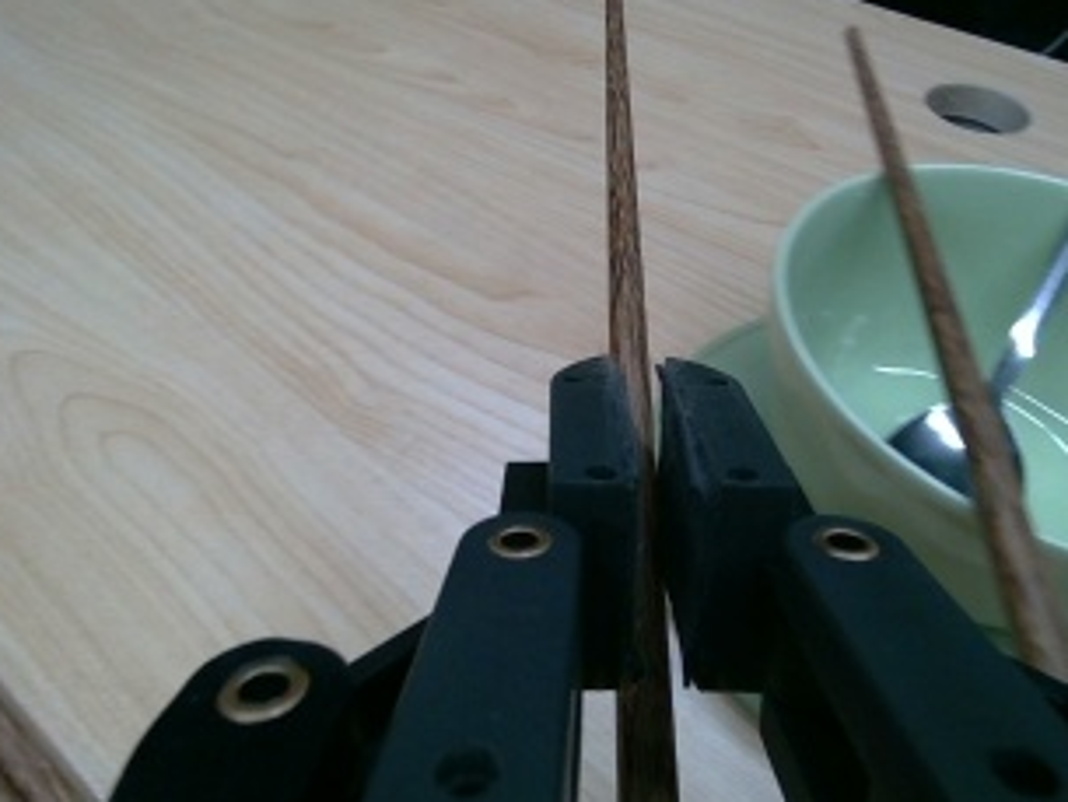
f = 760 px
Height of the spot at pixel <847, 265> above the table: 2.0 inches
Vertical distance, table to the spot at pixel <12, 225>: 0.0 inches
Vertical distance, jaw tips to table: 3.4 inches
